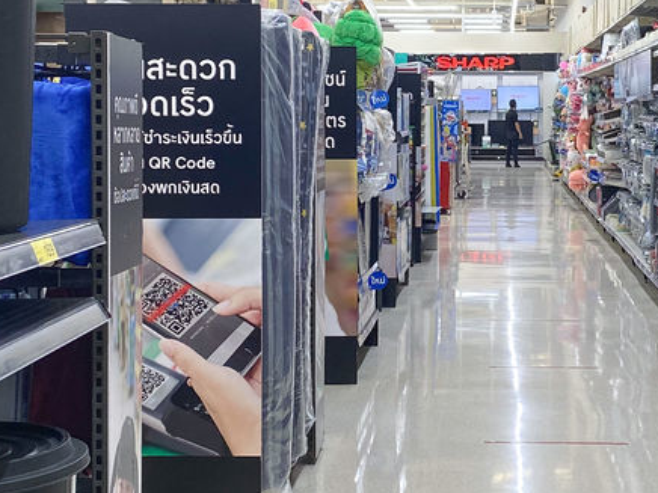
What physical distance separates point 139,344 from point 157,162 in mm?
1363

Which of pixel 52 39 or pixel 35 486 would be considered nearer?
pixel 35 486

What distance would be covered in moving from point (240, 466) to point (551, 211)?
13615mm

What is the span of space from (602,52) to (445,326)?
7.45 m

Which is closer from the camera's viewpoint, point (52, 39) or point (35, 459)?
point (35, 459)

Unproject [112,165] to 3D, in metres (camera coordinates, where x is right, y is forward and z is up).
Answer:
(-0.39, 2.26, 0.15)

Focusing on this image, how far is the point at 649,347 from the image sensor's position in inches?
275

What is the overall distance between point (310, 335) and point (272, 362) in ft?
1.78

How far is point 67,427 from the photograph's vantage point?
2.44m

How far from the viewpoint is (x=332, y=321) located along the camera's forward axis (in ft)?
20.5

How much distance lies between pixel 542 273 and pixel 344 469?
19.5ft

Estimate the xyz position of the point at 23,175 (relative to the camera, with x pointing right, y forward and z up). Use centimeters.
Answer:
(-46, 190, 11)

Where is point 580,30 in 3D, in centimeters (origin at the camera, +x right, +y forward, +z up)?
(414, 1928, 356)

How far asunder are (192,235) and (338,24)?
3.41 m

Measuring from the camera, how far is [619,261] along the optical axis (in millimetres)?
11398

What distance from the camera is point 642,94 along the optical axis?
909 centimetres

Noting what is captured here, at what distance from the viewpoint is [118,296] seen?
2343 mm

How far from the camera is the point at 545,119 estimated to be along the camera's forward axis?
30321mm

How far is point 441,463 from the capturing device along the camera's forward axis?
15.6ft

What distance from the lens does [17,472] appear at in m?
1.86
